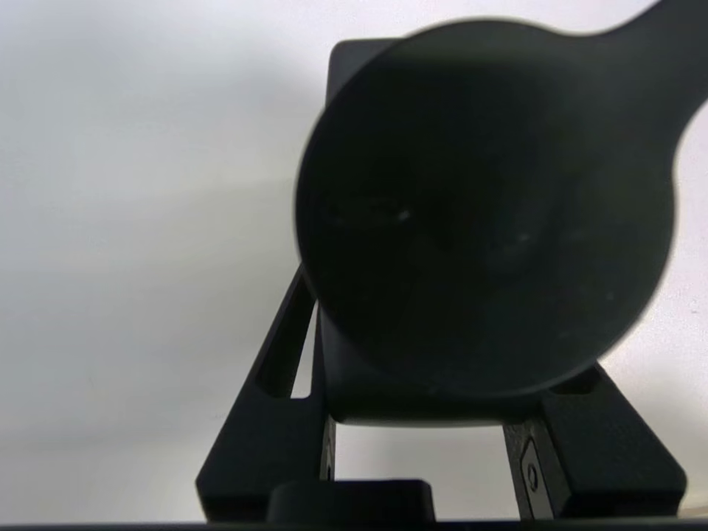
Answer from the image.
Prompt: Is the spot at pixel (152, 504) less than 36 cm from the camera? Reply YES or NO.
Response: YES

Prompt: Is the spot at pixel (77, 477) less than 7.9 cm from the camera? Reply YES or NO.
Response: NO

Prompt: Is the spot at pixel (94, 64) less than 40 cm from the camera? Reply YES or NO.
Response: YES

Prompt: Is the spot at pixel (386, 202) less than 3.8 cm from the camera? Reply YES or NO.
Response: NO

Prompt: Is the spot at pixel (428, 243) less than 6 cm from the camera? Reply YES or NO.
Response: NO

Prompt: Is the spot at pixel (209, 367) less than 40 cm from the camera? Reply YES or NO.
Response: YES

